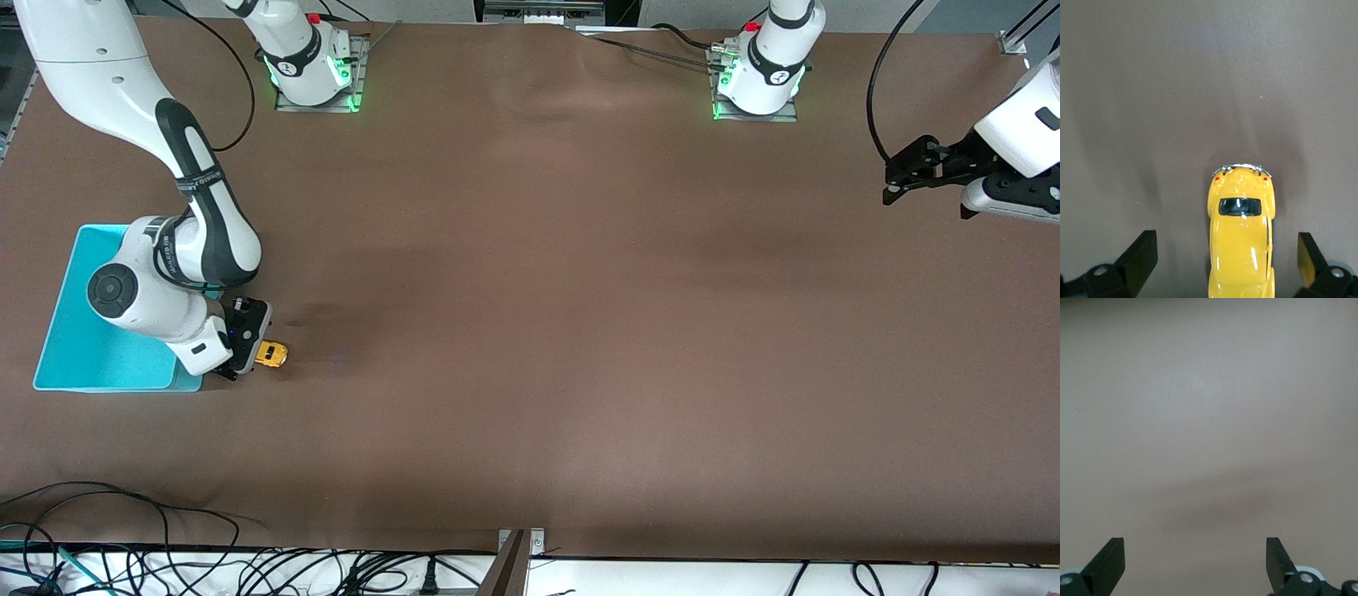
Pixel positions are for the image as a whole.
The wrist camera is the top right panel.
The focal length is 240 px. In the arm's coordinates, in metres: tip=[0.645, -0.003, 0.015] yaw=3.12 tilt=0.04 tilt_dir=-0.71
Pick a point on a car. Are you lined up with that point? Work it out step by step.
Car: at (1241, 239)
Where the gripper would land: (1229, 237)
Error right in the image ≈ 0.009 m
Error up in the image ≈ 0.005 m
Image right, in the arm's axes = (cos(yaw), sin(yaw)) = (cos(3.12), sin(3.12)) = (-1.000, 0.022)
Image up, in the arm's axes = (-sin(yaw), cos(yaw)) = (-0.022, -1.000)
Move = error right × image right + error up × image up = 0.009 × (-1.000, 0.022) + 0.005 × (-0.022, -1.000) = (-0.009, -0.005) m
Goal = tip + move = (0.645, -0.003) + (-0.009, -0.005) = (0.636, -0.008) m
Distance to move = √((-0.009)² + (-0.005)²) = 0.010 m
Lined up (within 0.02 m)? 0.010 < 0.02, so yes
